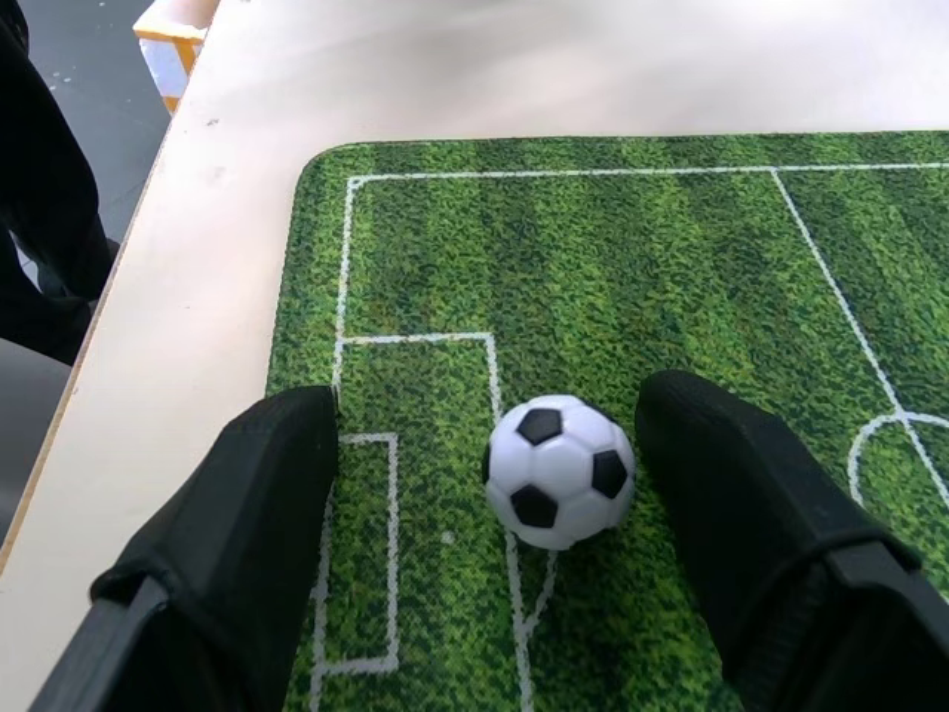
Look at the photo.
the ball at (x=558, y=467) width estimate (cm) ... 2.3
